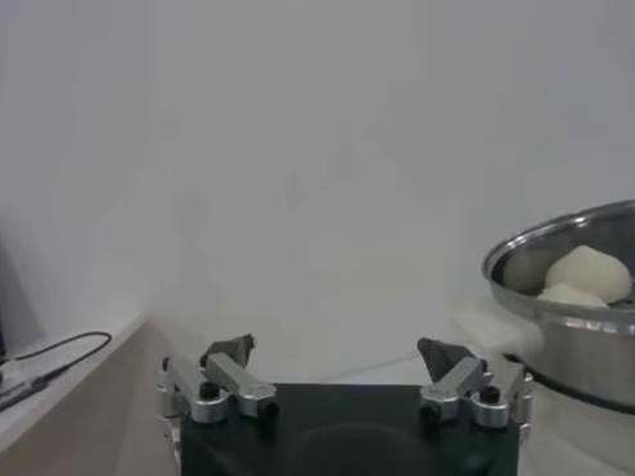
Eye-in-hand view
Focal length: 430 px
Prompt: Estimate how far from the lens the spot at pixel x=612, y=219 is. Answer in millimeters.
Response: 472 millimeters

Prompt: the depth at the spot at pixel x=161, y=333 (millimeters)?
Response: 728 millimeters

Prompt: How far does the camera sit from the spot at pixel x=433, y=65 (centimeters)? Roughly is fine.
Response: 65 centimeters

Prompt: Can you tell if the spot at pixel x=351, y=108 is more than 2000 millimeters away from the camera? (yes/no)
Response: No

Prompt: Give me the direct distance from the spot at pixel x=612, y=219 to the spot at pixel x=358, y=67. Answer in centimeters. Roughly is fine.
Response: 41 centimeters

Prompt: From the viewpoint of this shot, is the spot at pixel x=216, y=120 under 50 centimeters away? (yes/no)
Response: No

